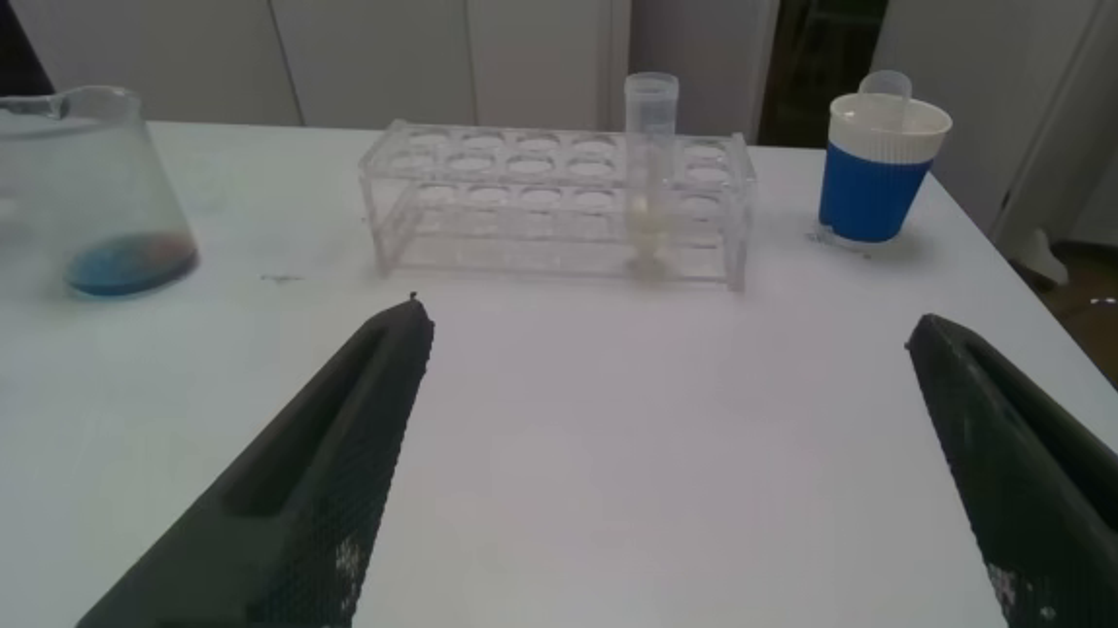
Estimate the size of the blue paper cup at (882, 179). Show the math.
Physical size: about 9.7 cm
Edges: (876, 241), (892, 96)
Apparent size = sqrt((892 - 876)^2 + (241 - 96)^2) = 146 px
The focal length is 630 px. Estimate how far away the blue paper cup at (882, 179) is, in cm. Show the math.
Distance = focal length * physical size / apparent size = 630 * 9.7 / 146 = 41.9 cm
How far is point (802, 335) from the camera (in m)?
0.38
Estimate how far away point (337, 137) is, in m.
0.59
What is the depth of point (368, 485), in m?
0.09
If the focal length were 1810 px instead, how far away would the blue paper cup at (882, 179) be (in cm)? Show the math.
Distance = focal length * physical size / apparent size = 1810 * 9.7 / 146 = 120.3 cm
